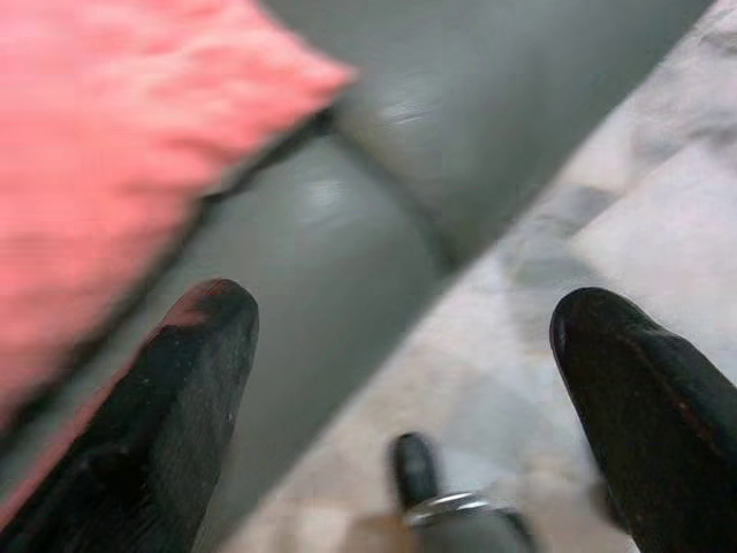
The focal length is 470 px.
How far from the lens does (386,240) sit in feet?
0.916

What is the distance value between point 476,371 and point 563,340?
2.016 ft

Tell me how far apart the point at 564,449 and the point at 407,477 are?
0.772 ft

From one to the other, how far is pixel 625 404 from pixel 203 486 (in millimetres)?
69

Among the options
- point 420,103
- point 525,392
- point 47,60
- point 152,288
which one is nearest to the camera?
point 47,60

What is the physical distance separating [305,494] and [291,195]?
525 mm

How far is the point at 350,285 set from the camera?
0.276m

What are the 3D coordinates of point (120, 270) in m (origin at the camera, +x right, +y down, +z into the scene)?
(-0.110, -0.002, 0.205)

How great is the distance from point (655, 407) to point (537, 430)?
2.198 ft

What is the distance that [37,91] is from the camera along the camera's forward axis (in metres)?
0.186

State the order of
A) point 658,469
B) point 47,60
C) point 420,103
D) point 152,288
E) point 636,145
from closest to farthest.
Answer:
point 658,469
point 47,60
point 152,288
point 420,103
point 636,145

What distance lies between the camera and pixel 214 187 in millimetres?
224

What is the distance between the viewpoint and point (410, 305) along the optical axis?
32.7 cm

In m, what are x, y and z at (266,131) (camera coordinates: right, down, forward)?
(-0.050, -0.068, 0.221)

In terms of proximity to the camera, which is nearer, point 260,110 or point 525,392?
point 260,110

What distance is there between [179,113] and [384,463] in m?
0.577

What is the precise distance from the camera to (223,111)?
0.680 feet

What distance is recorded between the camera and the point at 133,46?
194 mm

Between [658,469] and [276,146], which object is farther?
[276,146]

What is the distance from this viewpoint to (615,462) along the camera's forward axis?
7.6 centimetres

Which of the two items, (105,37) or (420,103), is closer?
(105,37)

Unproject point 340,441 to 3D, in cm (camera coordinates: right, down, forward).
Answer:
(-4.5, 23.6, 66.3)

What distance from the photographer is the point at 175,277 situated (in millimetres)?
244
